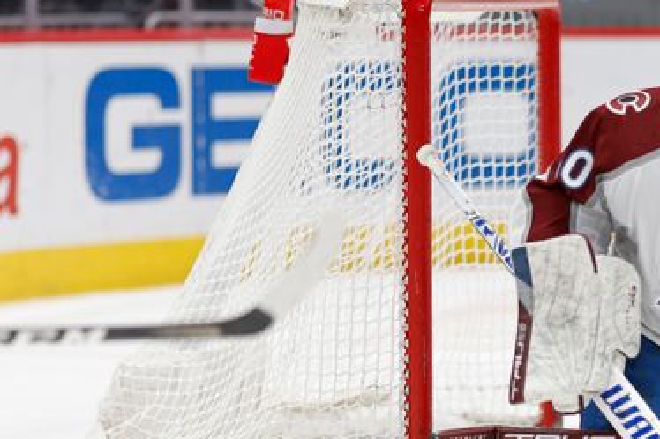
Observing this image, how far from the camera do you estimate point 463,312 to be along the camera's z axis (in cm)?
963

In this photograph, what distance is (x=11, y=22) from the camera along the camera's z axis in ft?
49.5

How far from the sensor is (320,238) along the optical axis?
196 inches

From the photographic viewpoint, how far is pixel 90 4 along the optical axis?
15567 millimetres

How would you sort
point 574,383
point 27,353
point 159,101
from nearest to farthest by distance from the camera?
point 574,383 < point 27,353 < point 159,101

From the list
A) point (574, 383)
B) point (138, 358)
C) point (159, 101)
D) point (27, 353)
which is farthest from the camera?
point (159, 101)

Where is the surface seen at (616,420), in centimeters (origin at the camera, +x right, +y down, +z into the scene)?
(44, 31, 749)

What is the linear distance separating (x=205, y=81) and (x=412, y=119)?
734 cm

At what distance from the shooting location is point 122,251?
1534 centimetres

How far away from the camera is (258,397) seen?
8.64 meters

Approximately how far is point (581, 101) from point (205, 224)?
5.63 ft

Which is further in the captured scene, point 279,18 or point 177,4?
point 177,4

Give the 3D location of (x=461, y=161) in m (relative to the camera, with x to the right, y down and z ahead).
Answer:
(0.27, -0.12, 10.02)

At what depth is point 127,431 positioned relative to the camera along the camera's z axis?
8814 millimetres

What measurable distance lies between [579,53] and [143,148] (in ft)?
7.14

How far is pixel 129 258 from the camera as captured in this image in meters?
15.4

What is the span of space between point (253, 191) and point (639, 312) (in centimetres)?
118

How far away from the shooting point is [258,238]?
28.4 ft

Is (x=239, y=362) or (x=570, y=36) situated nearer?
(x=239, y=362)

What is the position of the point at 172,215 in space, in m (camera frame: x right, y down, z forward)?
(-0.51, -0.01, 15.55)

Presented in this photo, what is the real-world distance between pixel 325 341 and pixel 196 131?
23.0 feet

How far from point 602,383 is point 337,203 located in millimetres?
1523
